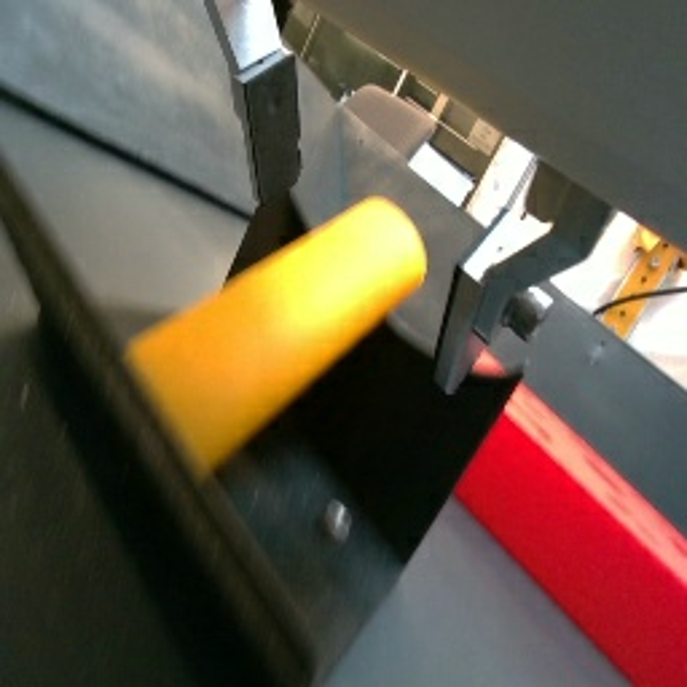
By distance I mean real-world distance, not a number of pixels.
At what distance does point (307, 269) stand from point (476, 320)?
0.050 metres

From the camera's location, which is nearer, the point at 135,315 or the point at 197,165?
the point at 135,315

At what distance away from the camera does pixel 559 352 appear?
517mm

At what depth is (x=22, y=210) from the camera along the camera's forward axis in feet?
0.311

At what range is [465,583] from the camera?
18.6 centimetres

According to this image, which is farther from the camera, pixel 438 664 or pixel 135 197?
pixel 135 197

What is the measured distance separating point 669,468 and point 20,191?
1.930 ft

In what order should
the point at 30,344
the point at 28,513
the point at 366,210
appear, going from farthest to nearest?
the point at 366,210 → the point at 30,344 → the point at 28,513

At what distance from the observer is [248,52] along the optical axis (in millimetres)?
136

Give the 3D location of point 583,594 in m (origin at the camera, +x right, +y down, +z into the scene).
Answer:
(0.136, 0.104, 0.228)

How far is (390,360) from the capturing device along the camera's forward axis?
0.504ft

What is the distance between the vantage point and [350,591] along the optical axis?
12.4 cm

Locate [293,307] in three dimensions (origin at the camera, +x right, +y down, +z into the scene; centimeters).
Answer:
(-1.2, -0.8, 11.8)

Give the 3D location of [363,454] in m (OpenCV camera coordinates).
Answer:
(0.010, 0.031, 0.157)

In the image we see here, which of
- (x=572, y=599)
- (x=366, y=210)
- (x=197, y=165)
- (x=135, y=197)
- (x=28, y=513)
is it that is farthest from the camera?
(x=197, y=165)

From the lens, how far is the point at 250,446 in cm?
14.3

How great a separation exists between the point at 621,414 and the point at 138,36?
22.36 inches

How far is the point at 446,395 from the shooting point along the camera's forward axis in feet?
0.475

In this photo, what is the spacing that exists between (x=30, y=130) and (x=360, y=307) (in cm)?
22.7

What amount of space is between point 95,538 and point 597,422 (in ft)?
1.774

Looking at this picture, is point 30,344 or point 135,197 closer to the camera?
point 30,344

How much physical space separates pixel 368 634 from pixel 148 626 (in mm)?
67

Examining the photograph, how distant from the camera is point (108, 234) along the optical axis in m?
0.206
